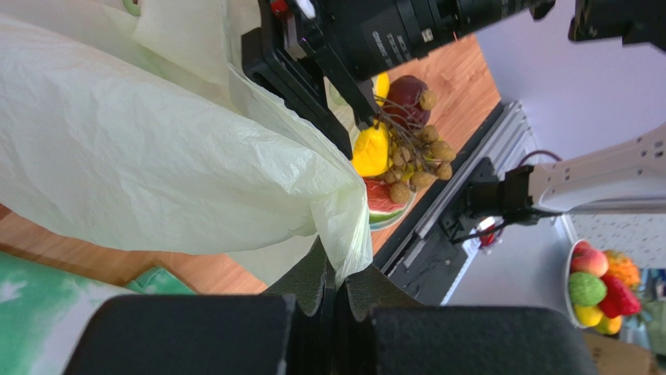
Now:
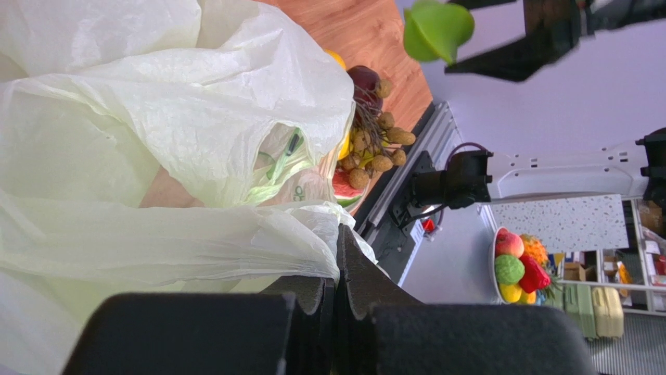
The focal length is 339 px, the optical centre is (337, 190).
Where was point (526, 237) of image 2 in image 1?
[612, 254]
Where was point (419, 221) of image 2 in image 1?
[474, 232]
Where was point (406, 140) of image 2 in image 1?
[445, 157]
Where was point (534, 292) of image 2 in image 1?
[618, 318]
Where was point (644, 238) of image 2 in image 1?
out of view
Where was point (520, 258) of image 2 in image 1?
[602, 278]
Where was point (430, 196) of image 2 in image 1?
[486, 207]
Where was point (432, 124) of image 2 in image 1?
[498, 127]
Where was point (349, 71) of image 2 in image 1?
[393, 84]
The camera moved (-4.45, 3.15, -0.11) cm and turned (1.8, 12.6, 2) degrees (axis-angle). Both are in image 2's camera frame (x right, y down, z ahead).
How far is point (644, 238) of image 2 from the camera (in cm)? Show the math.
Same point in image 1: out of view, so can't triangulate
Depth by eye ≈ 369.0 cm
